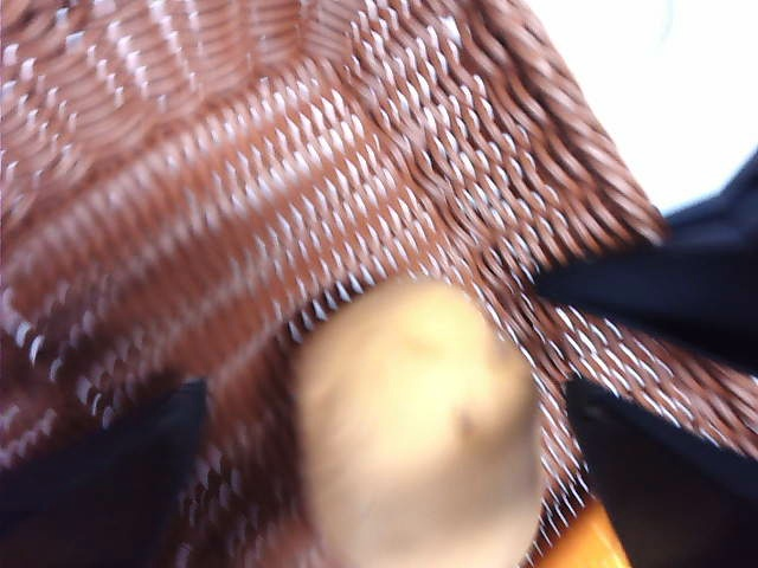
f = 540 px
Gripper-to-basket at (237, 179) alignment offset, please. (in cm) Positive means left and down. [+4.3, -4.6]
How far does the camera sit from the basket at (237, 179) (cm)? 15.4
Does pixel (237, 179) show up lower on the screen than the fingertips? no
